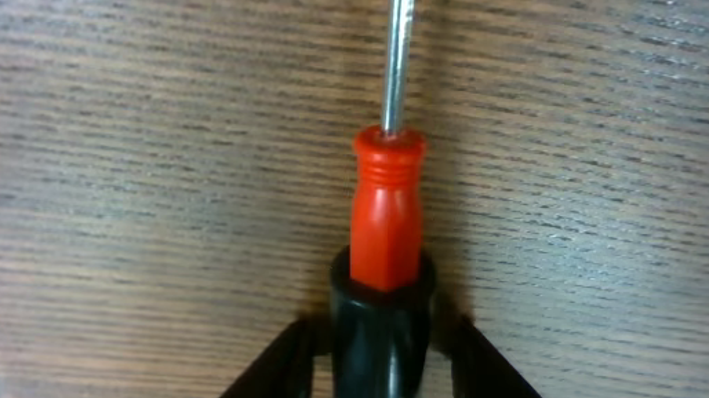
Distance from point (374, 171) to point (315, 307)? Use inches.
1.7 inches
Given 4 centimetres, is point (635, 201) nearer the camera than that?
No
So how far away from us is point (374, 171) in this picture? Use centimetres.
6.3 centimetres
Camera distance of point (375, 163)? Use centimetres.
6.2 centimetres
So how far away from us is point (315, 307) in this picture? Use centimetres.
9.4 centimetres
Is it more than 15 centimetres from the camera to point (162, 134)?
No
